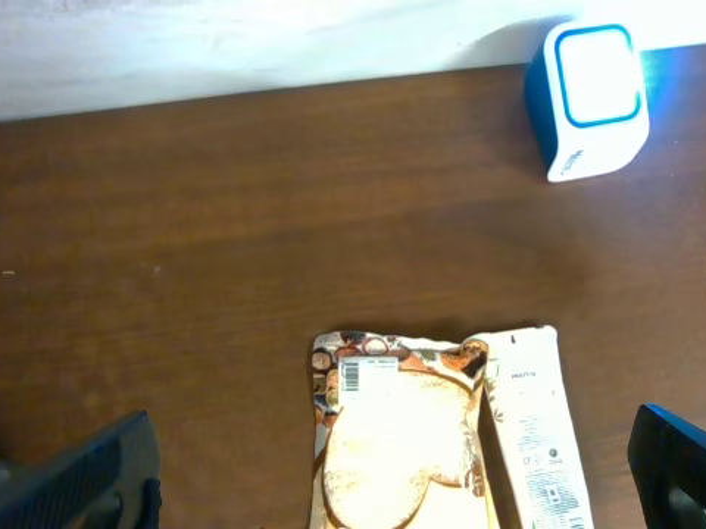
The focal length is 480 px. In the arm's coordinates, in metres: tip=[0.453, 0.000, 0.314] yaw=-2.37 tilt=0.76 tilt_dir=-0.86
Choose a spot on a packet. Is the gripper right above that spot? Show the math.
Packet: at (400, 476)
Going straight down, the gripper lands at: (374, 418)
Gap right in the picture ≈ 0.021 m
Gap up in the picture ≈ -0.043 m
Picture right, in the arm's axes = (cos(yaw), sin(yaw)) = (cos(-2.37), sin(-2.37)) = (-0.717, -0.697)
Picture up, in the arm's axes = (-sin(yaw), cos(yaw)) = (0.697, -0.717)
Move = gap right · picture right + gap up · picture up = 0.021 · (-0.717, -0.697) + (-0.043) · (0.697, -0.717) = (-0.045, 0.016) m
Goal = tip + move = (0.453, 0.000) + (-0.045, 0.016) = (0.408, 0.016) m
Distance to move = √((-0.045)² + 0.016²) = 0.048 m
Lined up (within 0.02 m)? 0.048 ≥ 0.02, so no
